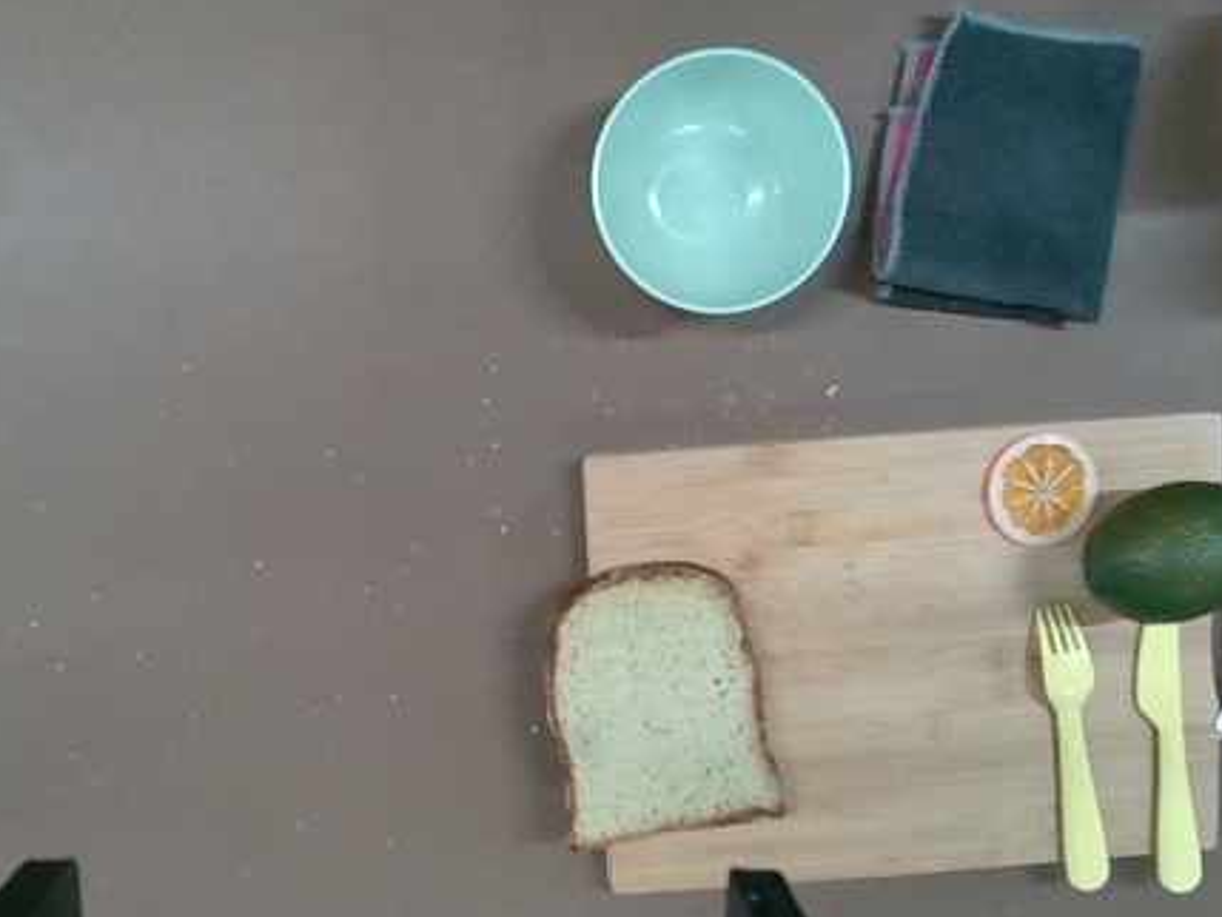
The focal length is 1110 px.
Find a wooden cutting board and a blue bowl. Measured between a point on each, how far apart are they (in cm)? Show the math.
Wooden cutting board: at (887, 602), depth ~ 57.5 cm
Blue bowl: at (722, 163), depth ~ 54.4 cm
Offset in the image plane ~ 23.9 cm
Depth offset = 57.5 - 54.4 = 3.1 cm
Straight-line distance = sqrt(offset in the image plane**2 + depth offset**2) = sqrt(23.9**2 + 3.1**2) = 24.1 cm
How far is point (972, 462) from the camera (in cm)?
56.4
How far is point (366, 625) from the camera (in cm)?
59.3
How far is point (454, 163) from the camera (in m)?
0.561
